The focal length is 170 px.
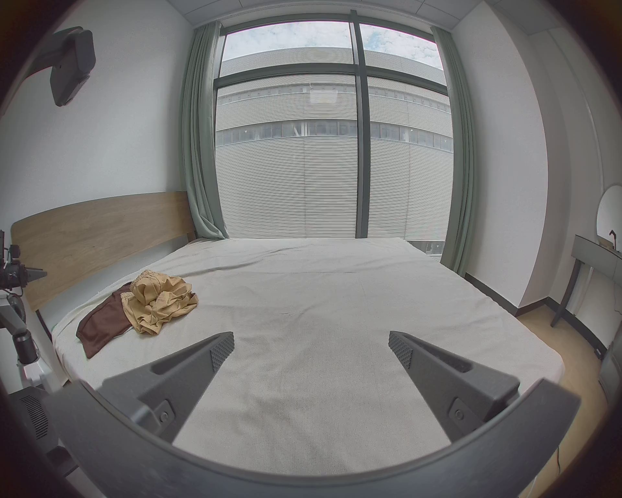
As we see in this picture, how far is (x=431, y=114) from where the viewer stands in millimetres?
1133

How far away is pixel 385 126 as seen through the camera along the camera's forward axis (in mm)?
1211

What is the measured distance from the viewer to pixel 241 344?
39.7cm

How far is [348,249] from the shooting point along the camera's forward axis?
114.2 cm

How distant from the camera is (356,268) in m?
0.85

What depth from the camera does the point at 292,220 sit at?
1.54 m

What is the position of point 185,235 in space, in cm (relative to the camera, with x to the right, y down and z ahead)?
(-121.9, -14.0, 140.8)

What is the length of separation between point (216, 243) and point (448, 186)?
88.64 inches

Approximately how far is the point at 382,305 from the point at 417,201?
1301 mm

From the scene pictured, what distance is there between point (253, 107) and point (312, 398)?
196.6cm

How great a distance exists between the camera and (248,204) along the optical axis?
1483mm

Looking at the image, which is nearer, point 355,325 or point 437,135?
point 355,325

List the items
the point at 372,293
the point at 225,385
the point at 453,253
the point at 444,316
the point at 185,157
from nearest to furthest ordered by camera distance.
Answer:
the point at 225,385
the point at 444,316
the point at 372,293
the point at 185,157
the point at 453,253

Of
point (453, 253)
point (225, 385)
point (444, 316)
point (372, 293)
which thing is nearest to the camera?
point (225, 385)

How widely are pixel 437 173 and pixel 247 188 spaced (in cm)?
182.1

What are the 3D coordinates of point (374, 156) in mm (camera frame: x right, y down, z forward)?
(555, -809, 1294)

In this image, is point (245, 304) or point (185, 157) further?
point (185, 157)

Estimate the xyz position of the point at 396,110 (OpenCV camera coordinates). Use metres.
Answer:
(0.788, -1.282, 1.159)

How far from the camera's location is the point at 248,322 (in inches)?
18.96

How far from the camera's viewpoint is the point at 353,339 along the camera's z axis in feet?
1.34

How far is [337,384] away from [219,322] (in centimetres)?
39.4

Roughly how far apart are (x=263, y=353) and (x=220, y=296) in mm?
342

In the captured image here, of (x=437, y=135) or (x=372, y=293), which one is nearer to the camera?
(x=372, y=293)
